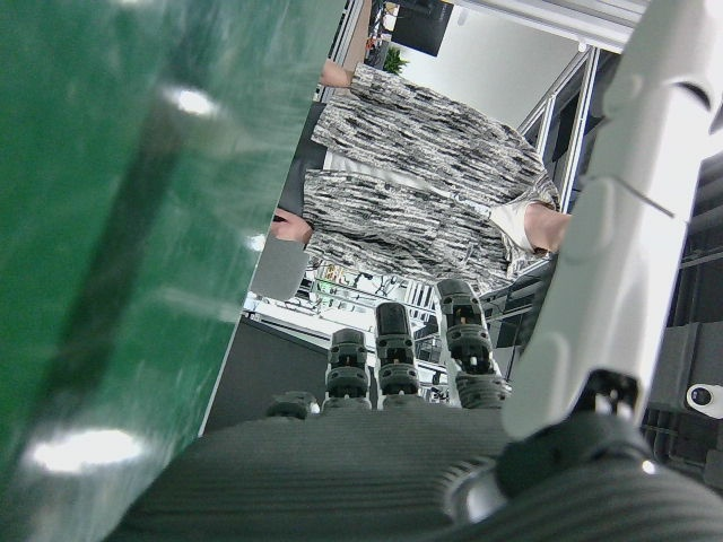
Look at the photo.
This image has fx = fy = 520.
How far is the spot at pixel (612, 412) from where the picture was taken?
71 millimetres

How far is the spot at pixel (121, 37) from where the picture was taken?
73 millimetres

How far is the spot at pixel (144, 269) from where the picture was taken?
110 millimetres

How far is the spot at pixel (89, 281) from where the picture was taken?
88 millimetres

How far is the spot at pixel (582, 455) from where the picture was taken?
68 millimetres

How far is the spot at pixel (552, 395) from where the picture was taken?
72 millimetres

